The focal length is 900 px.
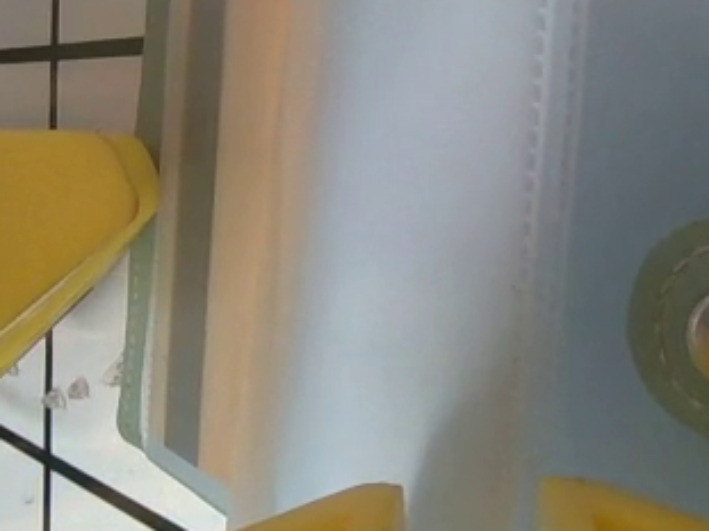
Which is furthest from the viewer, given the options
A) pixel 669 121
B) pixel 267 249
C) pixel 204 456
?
pixel 204 456

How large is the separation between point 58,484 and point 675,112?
0.189 metres

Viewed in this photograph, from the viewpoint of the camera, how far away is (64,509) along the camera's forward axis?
231 millimetres

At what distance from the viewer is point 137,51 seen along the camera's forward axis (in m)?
0.194

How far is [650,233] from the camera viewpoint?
9.7 cm

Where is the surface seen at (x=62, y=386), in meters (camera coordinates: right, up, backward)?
(-0.070, -0.029, -0.229)

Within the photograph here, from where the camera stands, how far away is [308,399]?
11.2cm

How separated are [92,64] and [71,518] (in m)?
0.108

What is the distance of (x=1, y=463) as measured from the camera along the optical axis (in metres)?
0.258

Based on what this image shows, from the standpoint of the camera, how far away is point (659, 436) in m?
0.099

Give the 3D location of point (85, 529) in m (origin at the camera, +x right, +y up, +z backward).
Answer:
(-0.062, -0.061, -0.224)

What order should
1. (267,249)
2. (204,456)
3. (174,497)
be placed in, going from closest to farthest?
(267,249)
(204,456)
(174,497)

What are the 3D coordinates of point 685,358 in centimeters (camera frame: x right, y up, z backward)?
(3.3, -0.9, -8.9)

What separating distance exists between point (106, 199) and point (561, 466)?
0.260 feet

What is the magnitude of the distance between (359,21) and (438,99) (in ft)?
0.047

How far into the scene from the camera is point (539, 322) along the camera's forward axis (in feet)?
0.305

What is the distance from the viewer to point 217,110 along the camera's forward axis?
0.155m

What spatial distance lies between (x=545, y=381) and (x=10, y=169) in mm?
83

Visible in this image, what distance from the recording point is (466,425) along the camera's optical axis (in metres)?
0.098

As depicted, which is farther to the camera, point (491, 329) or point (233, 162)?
point (233, 162)

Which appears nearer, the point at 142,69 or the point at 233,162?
the point at 233,162

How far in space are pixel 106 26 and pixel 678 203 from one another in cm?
14.9
